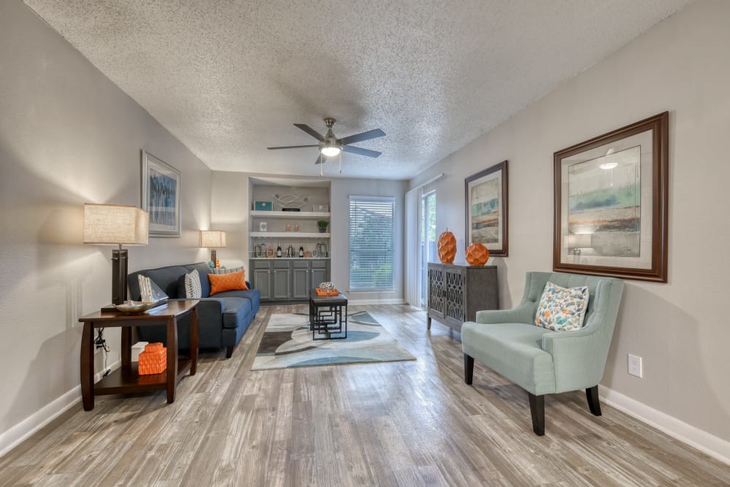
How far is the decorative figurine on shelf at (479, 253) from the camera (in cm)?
377.9
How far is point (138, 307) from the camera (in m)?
2.359
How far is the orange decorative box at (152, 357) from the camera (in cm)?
255.3
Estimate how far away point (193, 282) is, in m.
3.695
